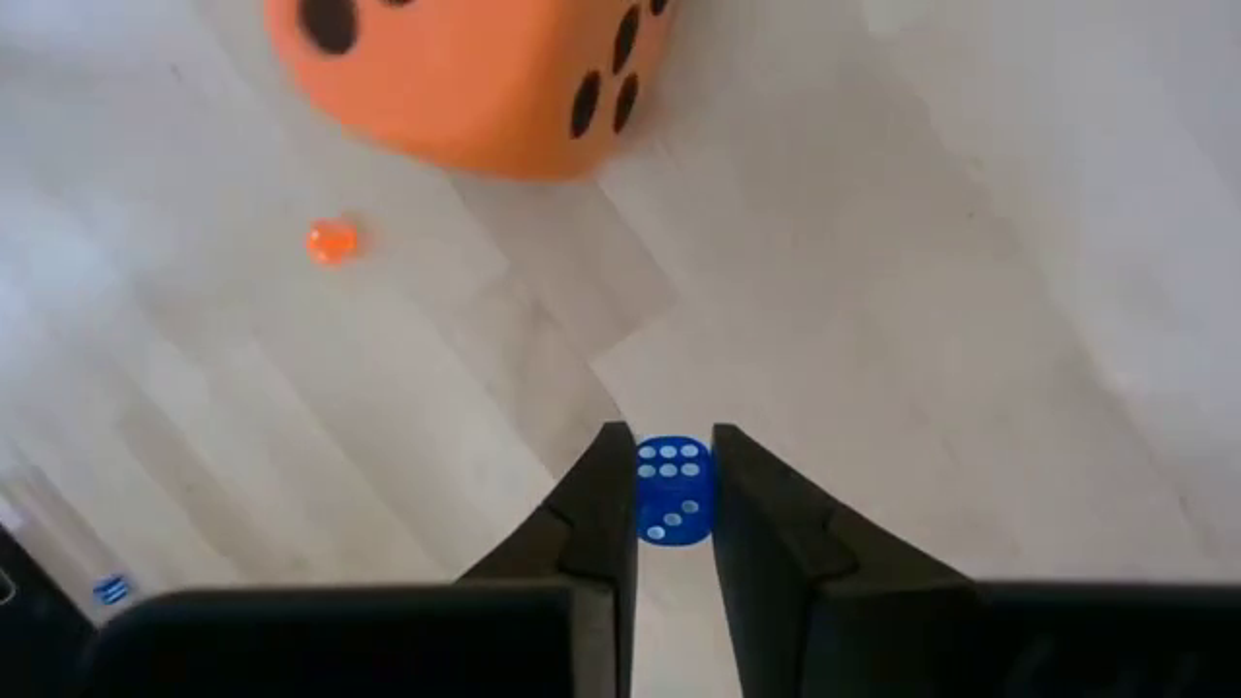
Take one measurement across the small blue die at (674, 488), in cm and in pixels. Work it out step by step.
Physical span ≈ 1.7 cm
Edges: (674, 435), (674, 545)
Apparent span = 545 − 435 = 110 px
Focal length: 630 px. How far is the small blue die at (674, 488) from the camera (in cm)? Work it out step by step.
Depth = focal length × physical span / apparent span = 630 × 1.7 / 110 = 9.7 cm
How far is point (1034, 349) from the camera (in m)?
0.189
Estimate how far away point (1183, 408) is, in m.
0.181
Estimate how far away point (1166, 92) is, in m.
0.159
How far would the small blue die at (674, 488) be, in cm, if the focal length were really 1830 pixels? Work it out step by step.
Depth = focal length × physical span / apparent span = 1830 × 1.7 / 110 = 28.3 cm
